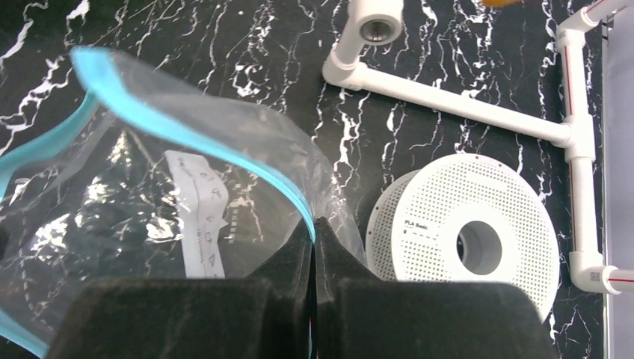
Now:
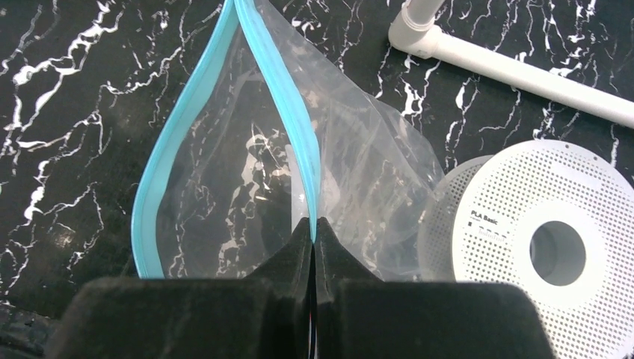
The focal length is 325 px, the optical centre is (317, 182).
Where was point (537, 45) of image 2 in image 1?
[449, 71]
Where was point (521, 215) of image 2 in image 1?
[446, 219]
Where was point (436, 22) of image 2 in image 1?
[362, 59]
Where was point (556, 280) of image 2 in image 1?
[481, 271]
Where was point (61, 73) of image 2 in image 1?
[13, 130]
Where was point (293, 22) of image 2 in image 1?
[236, 66]
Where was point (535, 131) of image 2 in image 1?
[456, 144]
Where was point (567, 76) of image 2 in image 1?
[476, 97]
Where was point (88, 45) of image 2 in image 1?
[39, 101]
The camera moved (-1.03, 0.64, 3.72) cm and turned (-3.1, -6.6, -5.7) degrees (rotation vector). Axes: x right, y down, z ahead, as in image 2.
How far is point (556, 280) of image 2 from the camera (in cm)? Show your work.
In image 1: (481, 271)
Lens distortion: small
With the camera's turn undone = (481, 271) rotated by (3.1, 6.6, 5.7) degrees = (518, 276)
Shift in x = 518 − 556 = -38 px
Pixels from centre = 518 − 317 = 201 px
Depth = (focal length × move right − pixels from centre × move ahead) / shift = (325 × (-1.03) − 201 × 3.72) / (-38) = (-334.75 − 747.72) / (-38) = -1082.47 / (-38) = 28.5 cm
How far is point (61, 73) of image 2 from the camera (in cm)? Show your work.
In image 1: (13, 130)
Lens distortion: small
With the camera's turn undone = (13, 130) rotated by (3.1, 6.6, 5.7) degrees = (80, 92)
Shift in x = 80 − 61 = 19 px
Pixels from centre = 80 − 317 = -237 px
Depth = (focal length × move right − pixels from centre × move ahead) / shift = (325 × (-1.03) − (-237) × 3.72) / 19 = (-334.75 − (-881.64)) / 19 = 546.89 / 19 = 28.8 cm
